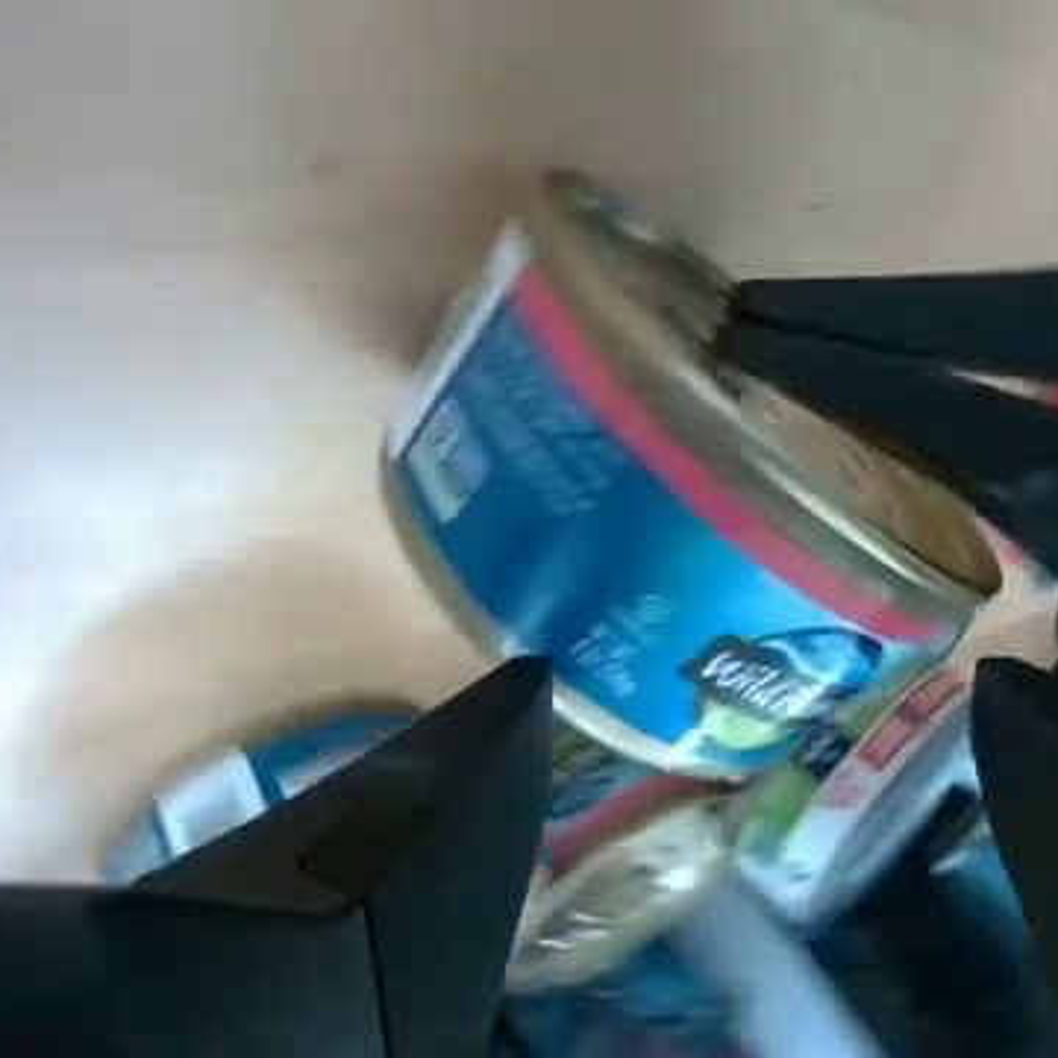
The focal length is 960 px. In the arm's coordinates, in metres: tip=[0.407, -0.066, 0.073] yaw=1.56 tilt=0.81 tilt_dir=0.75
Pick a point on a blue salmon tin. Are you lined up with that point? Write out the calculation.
Blue salmon tin: pixel (636, 545)
Spot straight below the gripper: (717, 673)
Offset right in the picture ≈ -0.002 m
Offset up in the picture ≈ 0.012 m
Picture right, in the arm's axes = (cos(yaw), sin(yaw)) = (cos(1.56), sin(1.56)) = (0.011, 1.000)
Picture up, in the arm's axes = (-sin(yaw), cos(yaw)) = (-1.000, 0.011)
Move = offset right × picture right + offset up × picture up = -0.002 × (0.011, 1.000) + 0.012 × (-1.000, 0.011) = (-0.012, -0.002) m
Goal = tip + move = (0.407, -0.066) + (-0.012, -0.002) = (0.395, -0.068) m
Length of the move = √((-0.012)² + (-0.002)²) = 0.012 m
Lined up (within 0.02 m)? 0.012 < 0.02, so yes
